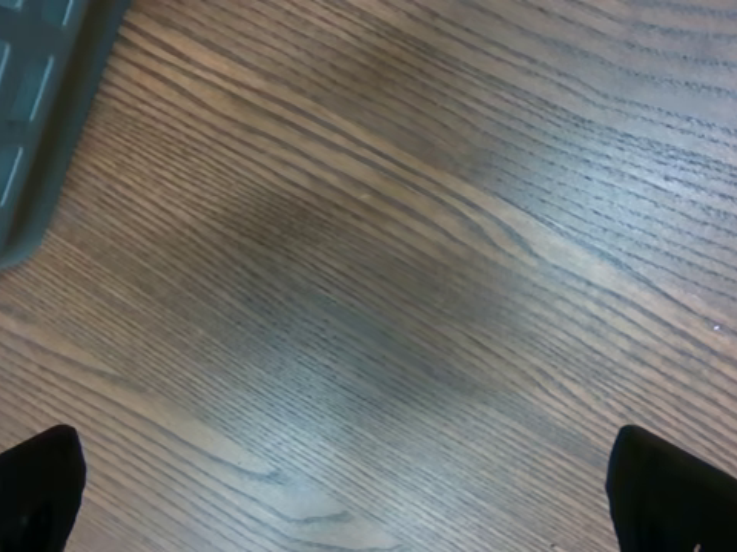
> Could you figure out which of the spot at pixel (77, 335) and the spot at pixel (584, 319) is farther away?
The spot at pixel (77, 335)
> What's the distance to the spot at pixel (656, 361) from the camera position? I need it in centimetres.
20.9 cm
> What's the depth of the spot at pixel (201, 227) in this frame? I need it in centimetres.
22.8 cm
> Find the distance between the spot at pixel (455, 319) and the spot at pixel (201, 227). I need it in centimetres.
12.2 cm
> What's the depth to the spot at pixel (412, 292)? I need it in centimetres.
21.9 cm
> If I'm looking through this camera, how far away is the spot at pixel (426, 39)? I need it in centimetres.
20.0 cm
